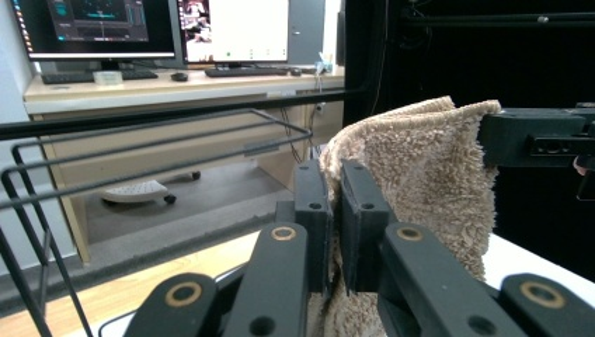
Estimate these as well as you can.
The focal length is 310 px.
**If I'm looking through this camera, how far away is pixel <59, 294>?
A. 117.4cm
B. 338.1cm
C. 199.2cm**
A.

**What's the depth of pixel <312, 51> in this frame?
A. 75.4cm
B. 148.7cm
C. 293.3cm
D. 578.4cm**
C.

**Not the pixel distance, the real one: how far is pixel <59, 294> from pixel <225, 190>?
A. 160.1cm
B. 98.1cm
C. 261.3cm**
B.

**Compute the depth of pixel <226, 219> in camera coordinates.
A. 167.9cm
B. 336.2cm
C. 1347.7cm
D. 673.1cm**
A.

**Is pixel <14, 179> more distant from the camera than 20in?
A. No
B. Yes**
B.

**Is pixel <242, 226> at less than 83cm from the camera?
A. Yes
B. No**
B.

